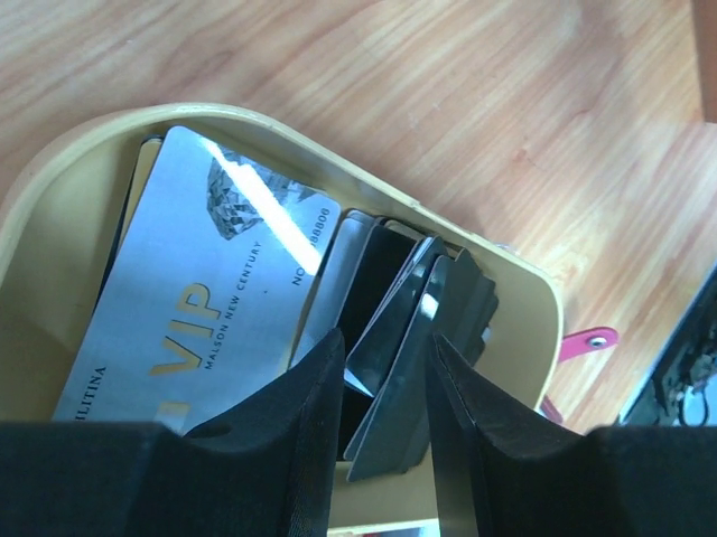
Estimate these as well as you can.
camera to the spot at (299, 103) distance pls
Roughly is fine. Reply in plain English. As far as I can tell, the spot at (299, 103) is 15 cm from the camera.
Tell me the distance from the viewpoint to the spot at (645, 29). Roughly is fine. Reply in plain English. The range from the camera to the spot at (645, 29) is 26 cm.
For the spot at (413, 379) and the spot at (281, 208), which is farther from the camera? Reply in plain English. Checking the spot at (413, 379) against the spot at (281, 208), the farther from the camera turns out to be the spot at (413, 379).
Depth comparison between the spot at (338, 116) and the spot at (197, 60): which is farther? Reply in plain English. Between the spot at (197, 60) and the spot at (338, 116), the one that lies farther from the camera is the spot at (338, 116).
Range to the spot at (529, 55)? Roughly is fine. Reply in plain English. The spot at (529, 55) has a depth from the camera of 21 cm.
Can you estimate how far the spot at (281, 208) is from the spot at (645, 29)? Roughly is fine. Reply in plain English. Measured point to point, the spot at (645, 29) and the spot at (281, 208) are 25 cm apart.
